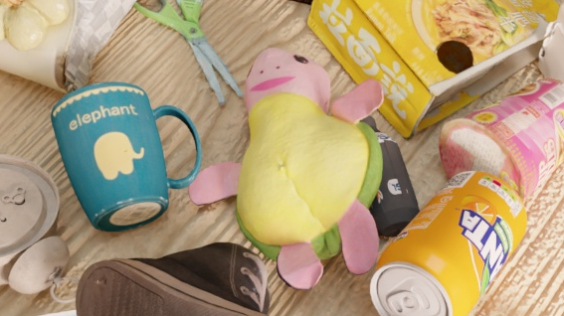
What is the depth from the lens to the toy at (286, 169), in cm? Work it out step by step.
Edges: (287, 50), (287, 285)
Physical span parallel to the image plane: about 19.6 cm
Span in the image = 285 - 50 = 235 px
Focal length: about 910 px
Depth = focal length * physical span / span in the image = 910 * 19.6 / 235 = 75.9 cm
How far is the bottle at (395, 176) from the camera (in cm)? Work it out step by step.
Edges: (366, 117), (401, 231)
Physical span parallel to the image plane: about 10.3 cm
Span in the image = sqrt((401 - 366)^2 + (231 - 117)^2) = 119 px
Depth = focal length * physical span / span in the image = 910 * 10.3 / 119 = 78.8 cm
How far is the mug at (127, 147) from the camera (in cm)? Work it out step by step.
Edges: (59, 154), (202, 154)
Physical span parallel to the image plane: about 11.8 cm
Span in the image = 202 - 59 = 143 px
Depth = focal length * physical span / span in the image = 910 * 11.8 / 143 = 75.1 cm
